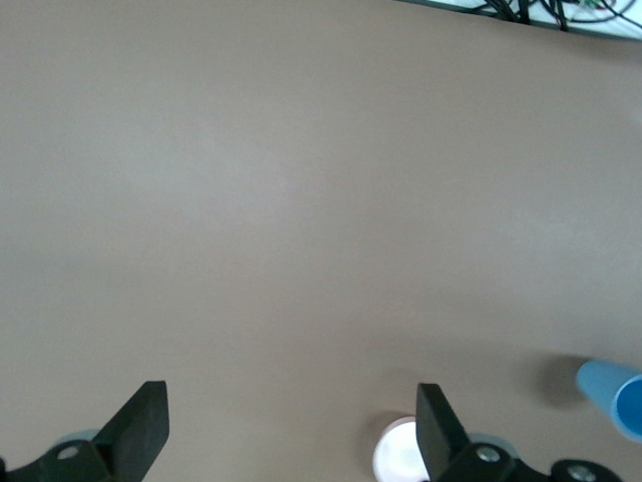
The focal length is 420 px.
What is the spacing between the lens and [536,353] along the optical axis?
2.058 feet

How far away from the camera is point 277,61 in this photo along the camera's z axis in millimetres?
634

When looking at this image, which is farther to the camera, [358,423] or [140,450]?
[358,423]

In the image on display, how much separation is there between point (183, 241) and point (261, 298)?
0.148 metres

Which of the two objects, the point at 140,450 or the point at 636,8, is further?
the point at 636,8

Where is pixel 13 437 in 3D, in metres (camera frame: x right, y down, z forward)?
(-0.502, 0.321, 0.675)

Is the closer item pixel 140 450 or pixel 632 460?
pixel 140 450

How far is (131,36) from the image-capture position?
644 millimetres

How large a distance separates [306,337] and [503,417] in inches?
12.63

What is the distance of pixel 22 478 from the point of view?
3.96 inches

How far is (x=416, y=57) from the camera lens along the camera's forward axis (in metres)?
0.623

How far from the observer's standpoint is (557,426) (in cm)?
62.9

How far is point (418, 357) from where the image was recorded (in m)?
0.637

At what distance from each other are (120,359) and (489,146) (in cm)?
65.4

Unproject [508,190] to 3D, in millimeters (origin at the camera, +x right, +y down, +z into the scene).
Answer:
(276, -74, 622)

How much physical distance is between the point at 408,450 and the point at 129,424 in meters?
0.604

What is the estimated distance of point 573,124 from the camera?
0.614 m

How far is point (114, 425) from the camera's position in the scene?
117 millimetres

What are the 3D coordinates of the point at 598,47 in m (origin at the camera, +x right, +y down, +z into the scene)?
(0.399, -0.277, 0.609)

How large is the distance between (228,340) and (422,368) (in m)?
0.300

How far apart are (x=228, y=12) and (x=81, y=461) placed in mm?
671
